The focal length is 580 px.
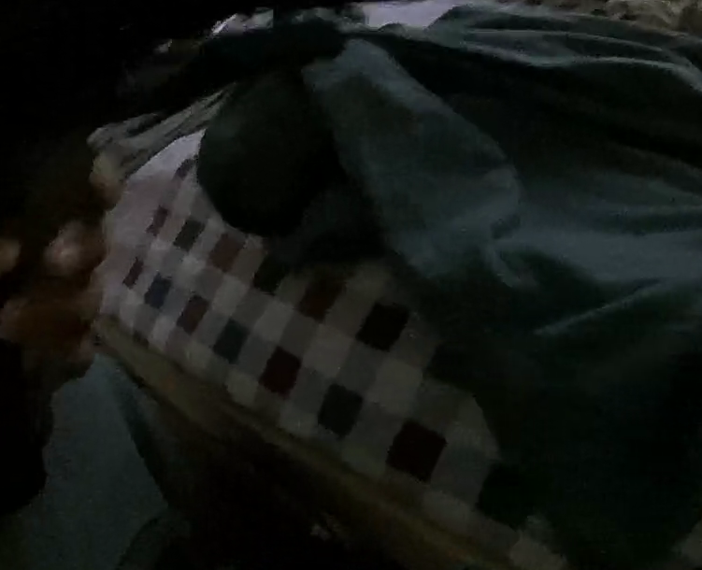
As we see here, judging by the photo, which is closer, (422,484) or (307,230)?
(422,484)

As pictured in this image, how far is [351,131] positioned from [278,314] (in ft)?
0.390

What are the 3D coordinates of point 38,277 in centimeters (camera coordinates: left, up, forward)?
(8.4, 0.6, 14.0)

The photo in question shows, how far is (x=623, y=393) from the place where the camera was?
0.584 ft

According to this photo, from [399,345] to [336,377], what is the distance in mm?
40

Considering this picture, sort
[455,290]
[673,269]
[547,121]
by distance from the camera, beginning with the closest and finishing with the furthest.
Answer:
1. [673,269]
2. [455,290]
3. [547,121]

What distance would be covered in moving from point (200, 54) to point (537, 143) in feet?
0.617

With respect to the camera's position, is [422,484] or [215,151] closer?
[422,484]

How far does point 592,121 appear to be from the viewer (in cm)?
29.9

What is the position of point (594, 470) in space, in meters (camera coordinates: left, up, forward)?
(-0.088, -0.063, 0.185)

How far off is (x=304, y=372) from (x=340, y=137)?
0.129 meters

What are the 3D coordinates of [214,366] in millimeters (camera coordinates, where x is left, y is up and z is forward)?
(86, -50, 354)

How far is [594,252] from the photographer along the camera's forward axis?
0.755 ft

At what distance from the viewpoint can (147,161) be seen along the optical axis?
0.495 m

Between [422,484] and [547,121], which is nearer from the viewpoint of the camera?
[422,484]

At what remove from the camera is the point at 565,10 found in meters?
0.644

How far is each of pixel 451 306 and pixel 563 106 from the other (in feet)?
0.500

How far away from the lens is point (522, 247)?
23.8 centimetres

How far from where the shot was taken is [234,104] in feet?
1.089

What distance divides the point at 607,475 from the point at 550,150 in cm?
18.5

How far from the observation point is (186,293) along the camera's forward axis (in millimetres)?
398

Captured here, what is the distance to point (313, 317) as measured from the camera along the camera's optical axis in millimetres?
326

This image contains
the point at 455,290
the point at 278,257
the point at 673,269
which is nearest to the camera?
the point at 673,269
